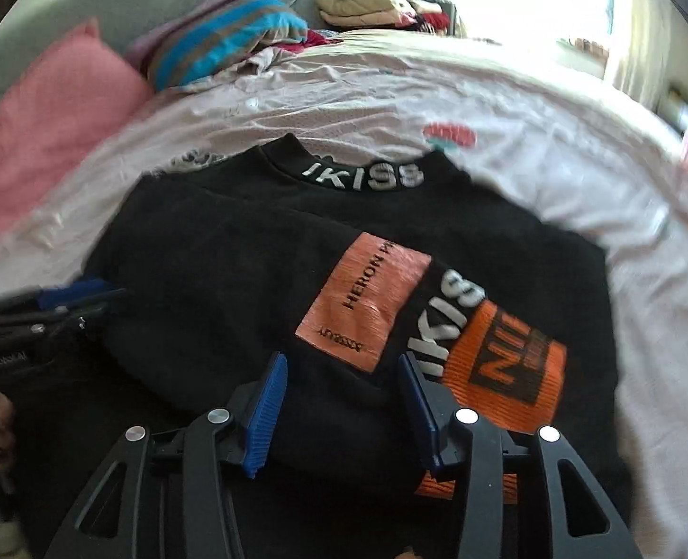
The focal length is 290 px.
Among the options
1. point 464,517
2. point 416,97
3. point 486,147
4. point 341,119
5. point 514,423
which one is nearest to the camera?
point 464,517

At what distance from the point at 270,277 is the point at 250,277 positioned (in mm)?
10

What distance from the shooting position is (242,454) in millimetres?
62

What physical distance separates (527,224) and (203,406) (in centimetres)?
21.4

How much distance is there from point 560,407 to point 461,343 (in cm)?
5.8

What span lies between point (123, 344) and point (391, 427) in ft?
0.426

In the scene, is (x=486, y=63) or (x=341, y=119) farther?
(x=486, y=63)

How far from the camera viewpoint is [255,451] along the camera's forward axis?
0.067 metres

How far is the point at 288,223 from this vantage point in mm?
169

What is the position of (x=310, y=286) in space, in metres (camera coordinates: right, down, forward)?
(-0.016, 0.003, 0.141)

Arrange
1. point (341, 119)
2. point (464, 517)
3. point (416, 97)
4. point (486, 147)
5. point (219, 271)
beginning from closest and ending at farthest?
1. point (464, 517)
2. point (219, 271)
3. point (486, 147)
4. point (341, 119)
5. point (416, 97)

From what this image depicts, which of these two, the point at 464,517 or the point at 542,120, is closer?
the point at 464,517

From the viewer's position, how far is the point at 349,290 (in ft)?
0.449

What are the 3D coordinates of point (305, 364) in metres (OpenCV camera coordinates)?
(-0.016, 0.036, 0.117)

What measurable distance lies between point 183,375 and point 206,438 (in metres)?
0.059

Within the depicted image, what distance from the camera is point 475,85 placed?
1.231ft

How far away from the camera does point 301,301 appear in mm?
136

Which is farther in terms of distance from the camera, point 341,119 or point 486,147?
point 341,119

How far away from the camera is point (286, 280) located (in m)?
0.144

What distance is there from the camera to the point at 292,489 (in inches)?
3.39

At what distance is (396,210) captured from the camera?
0.608ft

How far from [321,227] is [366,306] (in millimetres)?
60

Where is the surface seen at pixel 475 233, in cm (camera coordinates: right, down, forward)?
(7.9, -2.8, 16.2)
